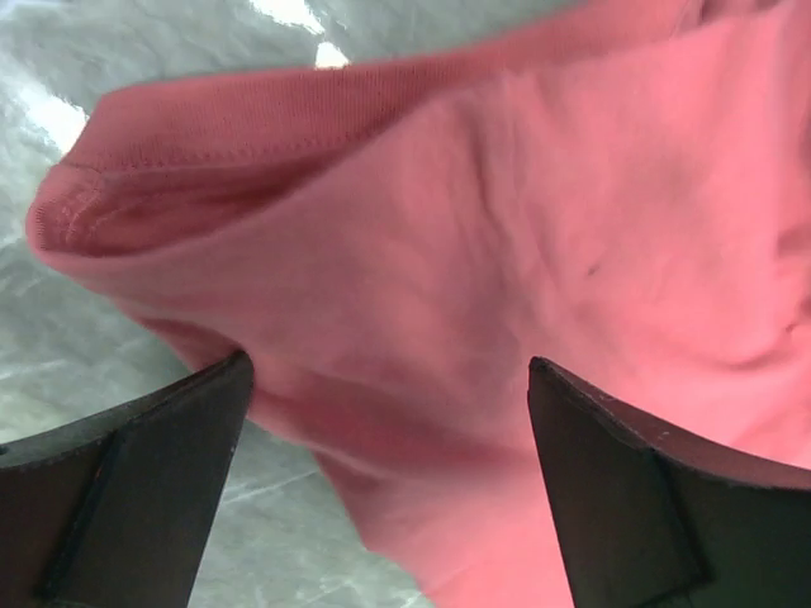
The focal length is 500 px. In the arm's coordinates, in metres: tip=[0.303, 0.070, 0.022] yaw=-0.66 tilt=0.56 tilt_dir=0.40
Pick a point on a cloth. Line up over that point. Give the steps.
Cloth: pixel (575, 189)
Spot straight below the gripper: (377, 354)
Gap right in the image ≈ 0.065 m
Gap up in the image ≈ 0.049 m
Image right, in the arm's axes = (cos(yaw), sin(yaw)) = (cos(-0.66), sin(-0.66)) = (0.790, -0.613)
Image up, in the arm's axes = (-sin(yaw), cos(yaw)) = (0.613, 0.790)
Move = gap right × image right + gap up × image up = 0.065 × (0.790, -0.613) + 0.049 × (0.613, 0.790) = (0.081, -0.001) m
Target = tip + move = (0.303, 0.070) + (0.081, -0.001) = (0.384, 0.069) m
Distance to move = √(0.081² + (-0.001)²) = 0.081 m
Already lined up (within 0.02 m)? 0.081 ≥ 0.02, so no
